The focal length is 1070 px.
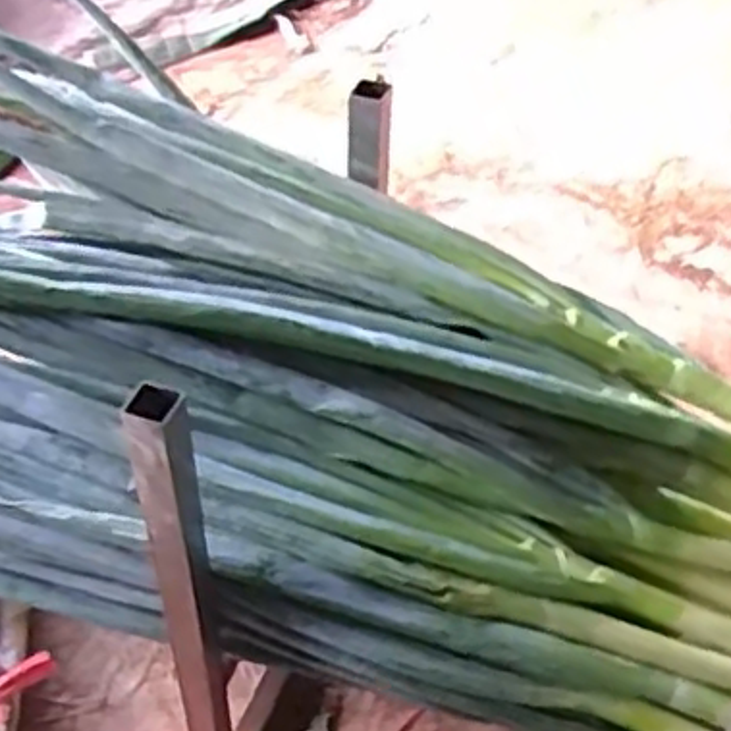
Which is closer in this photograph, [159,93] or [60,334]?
[60,334]

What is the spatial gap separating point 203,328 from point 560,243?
0.830 m

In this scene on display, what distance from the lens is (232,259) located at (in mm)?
771

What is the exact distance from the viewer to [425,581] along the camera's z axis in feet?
2.169

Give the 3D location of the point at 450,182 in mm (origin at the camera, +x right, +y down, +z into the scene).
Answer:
(118, -249, 1546)

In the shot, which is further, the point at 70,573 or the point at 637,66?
the point at 637,66

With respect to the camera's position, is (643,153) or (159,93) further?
(643,153)

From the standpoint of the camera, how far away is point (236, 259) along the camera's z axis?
771mm

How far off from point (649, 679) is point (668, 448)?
0.544 ft

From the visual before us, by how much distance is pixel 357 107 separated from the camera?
0.800 m

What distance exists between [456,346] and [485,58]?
111.5 cm

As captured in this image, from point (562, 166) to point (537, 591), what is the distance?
3.480ft

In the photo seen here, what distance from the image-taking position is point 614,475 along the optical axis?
795mm

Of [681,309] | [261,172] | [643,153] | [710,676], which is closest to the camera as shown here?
[710,676]

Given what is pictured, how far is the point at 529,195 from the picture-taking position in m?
1.502

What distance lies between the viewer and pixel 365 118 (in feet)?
2.634

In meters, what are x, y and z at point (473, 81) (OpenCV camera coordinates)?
(0.163, -0.420, 1.703)

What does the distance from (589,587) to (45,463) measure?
1.212 ft

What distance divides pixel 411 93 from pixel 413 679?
1.167 meters

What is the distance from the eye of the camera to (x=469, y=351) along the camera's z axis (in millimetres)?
730

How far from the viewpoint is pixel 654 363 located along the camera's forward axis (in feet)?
2.532

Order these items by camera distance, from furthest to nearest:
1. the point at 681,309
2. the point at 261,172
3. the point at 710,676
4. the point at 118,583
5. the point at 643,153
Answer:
the point at 643,153
the point at 681,309
the point at 261,172
the point at 118,583
the point at 710,676

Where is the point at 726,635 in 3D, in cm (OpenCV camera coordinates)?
(23.2, 17.4, 67.3)
